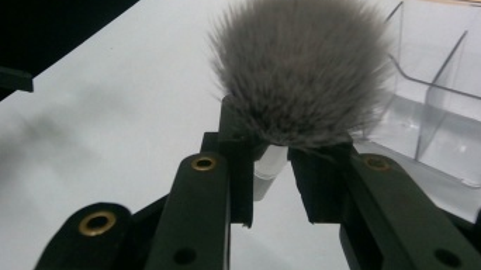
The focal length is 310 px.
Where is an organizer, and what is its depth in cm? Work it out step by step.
Location: (462, 83)
Edges: (429, 166), (447, 1)
Size in pixels = √((447 - 429)² + (166 - 1)²) = 166 px
Real size ≈ 11.5 cm
Depth = focal length × real size / size in pixels = 310 × 11.5 / 166 = 21.5 cm
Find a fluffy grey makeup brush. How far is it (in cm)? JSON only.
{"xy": [298, 42], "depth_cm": 7.3}
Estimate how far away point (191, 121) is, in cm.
33.6
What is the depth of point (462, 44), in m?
0.20
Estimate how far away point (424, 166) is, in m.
0.23
